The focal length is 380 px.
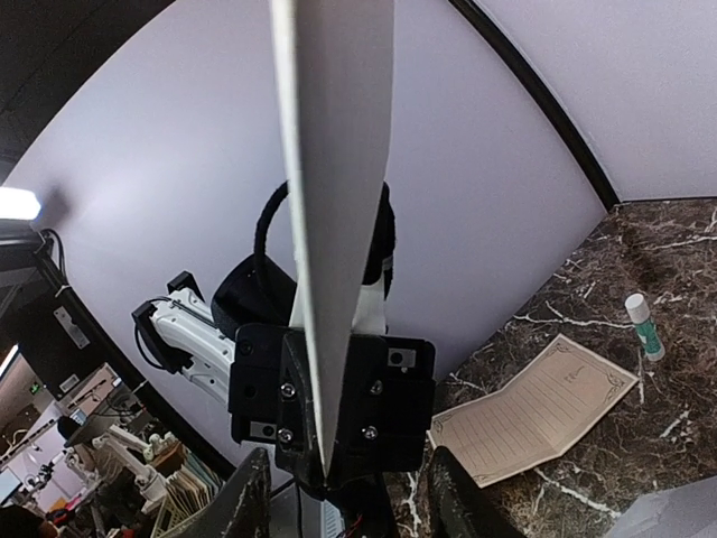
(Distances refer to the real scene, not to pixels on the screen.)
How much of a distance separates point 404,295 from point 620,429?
447 millimetres

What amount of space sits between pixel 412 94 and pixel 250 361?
641 mm

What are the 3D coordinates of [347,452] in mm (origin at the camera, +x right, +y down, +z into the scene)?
(0, 88, 172)

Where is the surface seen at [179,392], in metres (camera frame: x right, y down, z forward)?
(-0.333, 0.242, 0.683)

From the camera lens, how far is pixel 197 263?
665 millimetres

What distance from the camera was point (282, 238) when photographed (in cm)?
67.7

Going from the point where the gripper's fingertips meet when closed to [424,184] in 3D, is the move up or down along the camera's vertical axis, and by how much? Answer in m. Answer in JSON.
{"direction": "up", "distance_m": 0.210}

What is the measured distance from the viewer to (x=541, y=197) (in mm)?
715

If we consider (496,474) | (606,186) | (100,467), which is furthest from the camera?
(100,467)

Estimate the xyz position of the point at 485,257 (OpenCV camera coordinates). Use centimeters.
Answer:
(26.5, -2.5, 71.0)

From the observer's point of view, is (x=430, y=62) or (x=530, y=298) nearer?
(x=430, y=62)

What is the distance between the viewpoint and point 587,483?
29.4 centimetres

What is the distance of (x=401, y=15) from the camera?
656 mm

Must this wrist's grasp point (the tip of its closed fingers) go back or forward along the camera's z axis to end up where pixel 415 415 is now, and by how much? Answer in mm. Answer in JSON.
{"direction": "forward", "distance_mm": 88}

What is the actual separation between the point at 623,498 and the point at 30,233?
975mm

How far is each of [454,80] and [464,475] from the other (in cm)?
75.8

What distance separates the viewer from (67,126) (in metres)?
0.610

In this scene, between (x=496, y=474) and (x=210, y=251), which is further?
(x=210, y=251)

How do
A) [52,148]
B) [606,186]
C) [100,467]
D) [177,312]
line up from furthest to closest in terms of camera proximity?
1. [100,467]
2. [606,186]
3. [52,148]
4. [177,312]

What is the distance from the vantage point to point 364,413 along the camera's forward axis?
0.585ft

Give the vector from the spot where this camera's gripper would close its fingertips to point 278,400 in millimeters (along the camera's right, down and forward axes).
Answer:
(-34, 11, 83)

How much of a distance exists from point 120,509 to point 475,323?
3.367m

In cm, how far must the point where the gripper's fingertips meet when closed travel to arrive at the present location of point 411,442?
9.8

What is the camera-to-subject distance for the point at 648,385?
32.5cm

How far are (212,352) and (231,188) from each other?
0.369 m

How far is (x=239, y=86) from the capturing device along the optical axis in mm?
642

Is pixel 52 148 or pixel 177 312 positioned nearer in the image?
pixel 177 312
